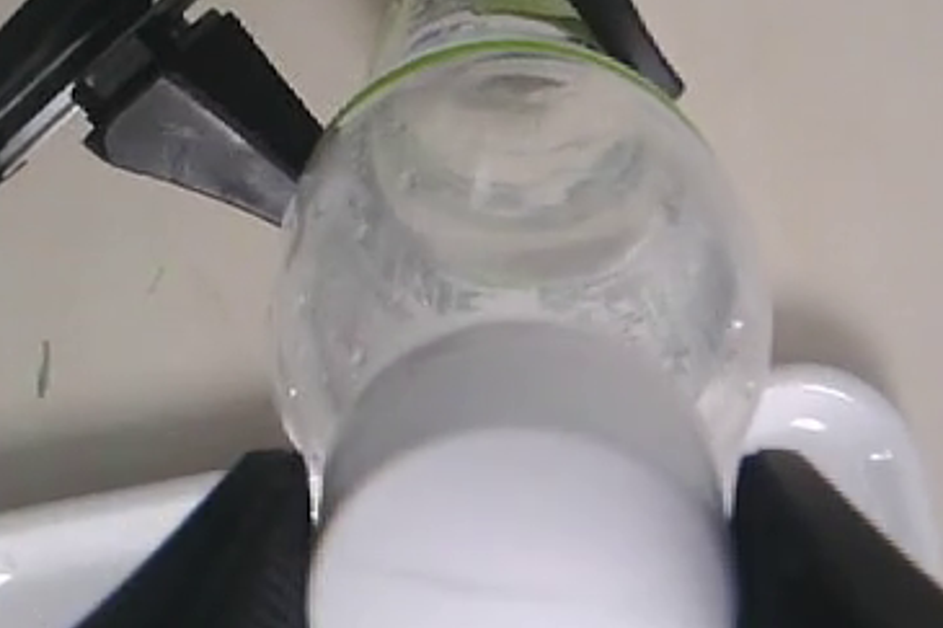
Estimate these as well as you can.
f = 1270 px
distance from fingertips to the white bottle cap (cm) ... 2.1
